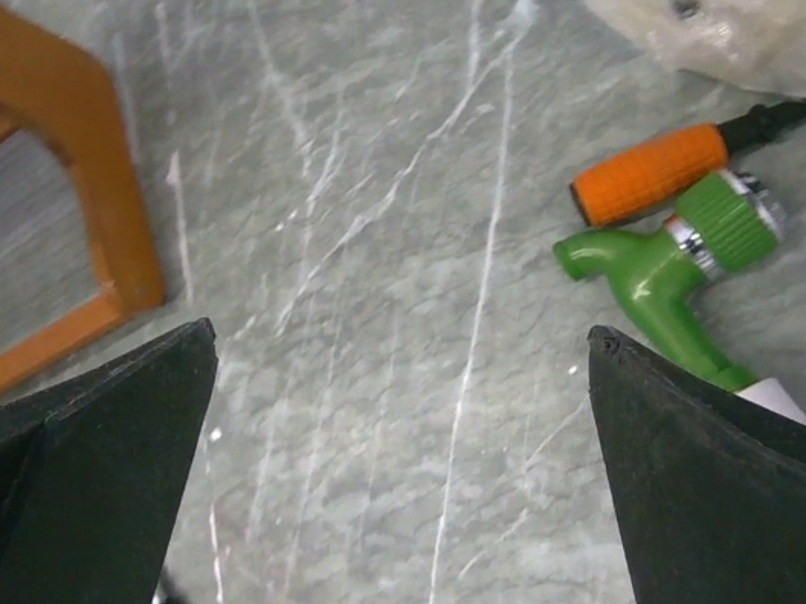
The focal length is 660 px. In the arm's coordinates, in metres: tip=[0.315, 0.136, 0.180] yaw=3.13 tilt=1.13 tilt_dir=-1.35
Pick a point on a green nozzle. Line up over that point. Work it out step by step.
Green nozzle: at (721, 232)
Spot straight below the gripper: (571, 367)
Gap right in the picture: about 0.067 m
Gap up in the picture: about 0.048 m
Picture right, in the arm's axes = (cos(yaw), sin(yaw)) = (cos(3.13), sin(3.13)) = (-1.000, 0.012)
Picture up, in the arm's axes = (-sin(yaw), cos(yaw)) = (-0.012, -1.000)
Move = gap right * picture right + gap up * picture up = 0.067 * (-1.000, 0.012) + 0.048 * (-0.012, -1.000) = (-0.068, -0.047) m
Goal = tip + move = (0.315, 0.136) + (-0.068, -0.047) = (0.247, 0.089) m
Distance to move = sqrt((-0.068)^2 + (-0.047)^2) = 0.083 m
Lined up to begin with (within 0.02 m)? 0.083 >= 0.02, so no
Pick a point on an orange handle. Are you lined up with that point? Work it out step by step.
Orange handle: at (644, 176)
Spot straight below the gripper: (571, 367)
Gap right in the picture: about 0.040 m
Gap up in the picture: about 0.076 m
Picture right, in the arm's axes = (cos(yaw), sin(yaw)) = (cos(3.13), sin(3.13)) = (-1.000, 0.012)
Picture up, in the arm's axes = (-sin(yaw), cos(yaw)) = (-0.012, -1.000)
Move = gap right * picture right + gap up * picture up = 0.040 * (-1.000, 0.012) + 0.076 * (-0.012, -1.000) = (-0.041, -0.076) m
Goal = tip + move = (0.315, 0.136) + (-0.041, -0.076) = (0.274, 0.060) m
Distance to move = sqrt((-0.041)^2 + (-0.076)^2) = 0.086 m
Lined up (within 0.02 m)? 0.086 >= 0.02, so no
